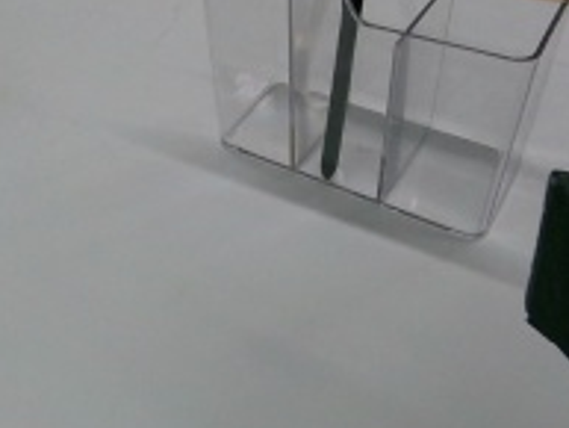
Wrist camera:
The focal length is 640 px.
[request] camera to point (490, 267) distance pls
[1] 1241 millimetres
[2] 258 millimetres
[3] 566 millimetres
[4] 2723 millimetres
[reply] [2]
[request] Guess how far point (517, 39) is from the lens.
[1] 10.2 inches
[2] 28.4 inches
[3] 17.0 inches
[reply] [1]
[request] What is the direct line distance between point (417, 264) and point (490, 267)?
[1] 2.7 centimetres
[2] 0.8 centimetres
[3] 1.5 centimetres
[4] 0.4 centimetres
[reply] [1]
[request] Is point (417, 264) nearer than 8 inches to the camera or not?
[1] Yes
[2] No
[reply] [2]
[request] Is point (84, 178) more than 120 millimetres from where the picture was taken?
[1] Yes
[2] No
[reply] [1]
